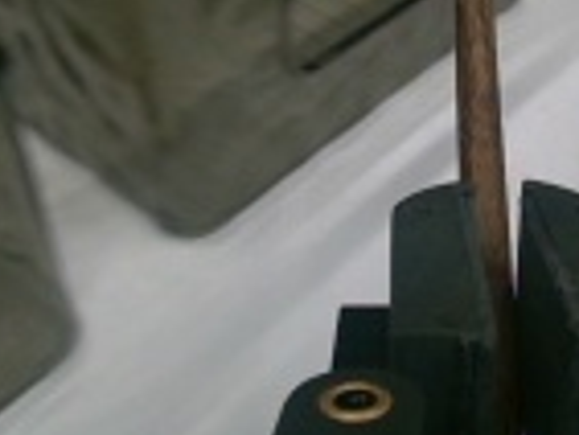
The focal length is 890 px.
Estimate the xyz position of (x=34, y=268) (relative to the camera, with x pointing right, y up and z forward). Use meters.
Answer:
(-0.048, -0.010, 0.180)

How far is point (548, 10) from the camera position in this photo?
11.24 inches

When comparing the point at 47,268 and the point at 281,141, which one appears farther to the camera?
the point at 281,141

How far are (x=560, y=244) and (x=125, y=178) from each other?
0.153 m

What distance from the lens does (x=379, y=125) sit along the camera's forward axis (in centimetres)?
25.0

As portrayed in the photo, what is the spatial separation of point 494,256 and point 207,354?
112 millimetres

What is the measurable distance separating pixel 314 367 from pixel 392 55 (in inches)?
3.62

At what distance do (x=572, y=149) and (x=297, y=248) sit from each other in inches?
3.30

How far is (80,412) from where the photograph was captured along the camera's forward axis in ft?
0.636

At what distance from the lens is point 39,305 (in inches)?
7.34

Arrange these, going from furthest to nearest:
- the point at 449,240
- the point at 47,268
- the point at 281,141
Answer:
the point at 281,141, the point at 47,268, the point at 449,240

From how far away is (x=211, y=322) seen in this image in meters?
0.208

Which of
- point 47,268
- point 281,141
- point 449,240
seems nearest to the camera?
point 449,240

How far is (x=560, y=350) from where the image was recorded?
7.8cm

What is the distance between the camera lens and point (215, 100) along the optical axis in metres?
0.197

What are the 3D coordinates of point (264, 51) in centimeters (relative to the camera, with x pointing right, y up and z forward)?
(-0.5, 3.7, 19.9)

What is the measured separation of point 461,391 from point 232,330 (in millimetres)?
135

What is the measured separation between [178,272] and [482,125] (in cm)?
11.6

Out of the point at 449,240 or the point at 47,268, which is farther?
the point at 47,268

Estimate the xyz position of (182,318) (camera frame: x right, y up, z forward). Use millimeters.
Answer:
(-23, -23, 209)

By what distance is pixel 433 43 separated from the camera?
25.8cm

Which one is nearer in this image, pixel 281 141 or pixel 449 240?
pixel 449 240

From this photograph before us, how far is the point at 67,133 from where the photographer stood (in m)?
0.233
